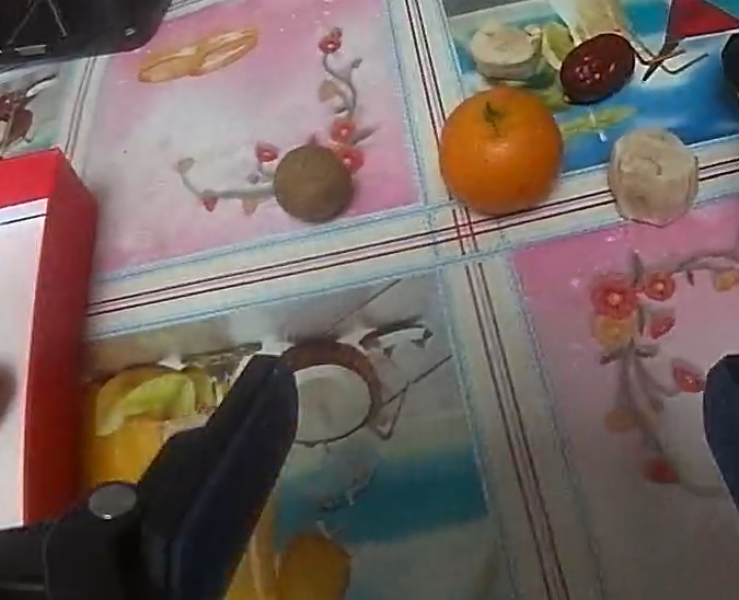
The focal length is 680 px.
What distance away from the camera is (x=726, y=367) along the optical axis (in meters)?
0.100

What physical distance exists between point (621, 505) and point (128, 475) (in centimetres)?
13.1

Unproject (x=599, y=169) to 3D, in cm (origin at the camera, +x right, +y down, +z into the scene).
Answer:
(6.9, -3.9, 19.1)

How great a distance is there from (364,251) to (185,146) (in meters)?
0.086

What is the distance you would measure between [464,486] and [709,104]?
144mm

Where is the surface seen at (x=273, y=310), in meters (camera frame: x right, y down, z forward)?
(-0.028, 0.003, 0.194)

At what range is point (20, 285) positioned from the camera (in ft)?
0.701

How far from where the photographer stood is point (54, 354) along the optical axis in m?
0.181

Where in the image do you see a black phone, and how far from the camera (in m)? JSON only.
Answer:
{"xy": [55, 4], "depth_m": 0.286}

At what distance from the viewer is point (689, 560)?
0.137 metres

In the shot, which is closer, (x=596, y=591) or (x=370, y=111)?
(x=596, y=591)

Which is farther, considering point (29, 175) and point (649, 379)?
point (29, 175)

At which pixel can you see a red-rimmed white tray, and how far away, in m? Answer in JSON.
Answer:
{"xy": [60, 265], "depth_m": 0.193}

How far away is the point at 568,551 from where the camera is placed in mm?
146

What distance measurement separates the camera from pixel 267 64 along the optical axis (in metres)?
0.244

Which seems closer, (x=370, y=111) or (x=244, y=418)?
(x=244, y=418)

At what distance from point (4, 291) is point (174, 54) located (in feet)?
0.392

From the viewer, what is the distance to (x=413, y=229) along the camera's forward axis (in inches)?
7.73

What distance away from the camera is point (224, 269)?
8.05 inches
